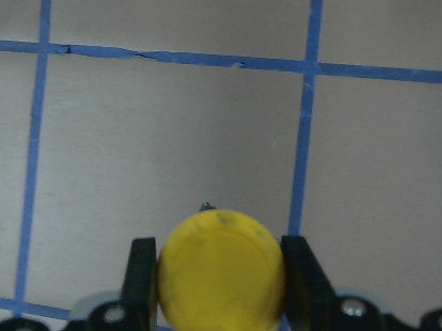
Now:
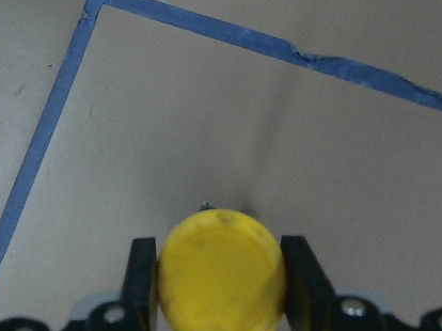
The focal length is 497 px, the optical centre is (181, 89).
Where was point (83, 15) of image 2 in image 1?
[305, 85]
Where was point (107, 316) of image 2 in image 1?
on the gripper
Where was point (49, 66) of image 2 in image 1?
[291, 121]
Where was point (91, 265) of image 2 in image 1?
[359, 230]
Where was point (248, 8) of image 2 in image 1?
[413, 56]
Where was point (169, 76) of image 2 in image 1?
[374, 109]
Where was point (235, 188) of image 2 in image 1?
[435, 164]
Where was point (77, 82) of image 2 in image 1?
[314, 127]
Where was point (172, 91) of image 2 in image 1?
[379, 117]
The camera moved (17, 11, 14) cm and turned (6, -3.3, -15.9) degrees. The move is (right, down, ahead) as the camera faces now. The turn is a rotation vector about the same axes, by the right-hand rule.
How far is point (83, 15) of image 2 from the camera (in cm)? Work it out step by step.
In image 1: (305, 85)
Lens distortion: small
Without the rotation = (305, 85) rotated by (-6, 3.3, 15.9) degrees = (326, 176)
Disparity in x = 326 − 83 = 243 px
Pixels from centre = 326 − 181 = 145 px
Depth = (focal length × move right − pixels from centre × move ahead) ÷ disparity = (497 × 17 − 145 × 14) ÷ 243 = (8449 − 2030) ÷ 243 = 6419 ÷ 243 = 26.4 cm
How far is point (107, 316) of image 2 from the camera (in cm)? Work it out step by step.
In image 1: it moves with the camera, so can't triangulate
Estimated depth ≈ 11.0 cm
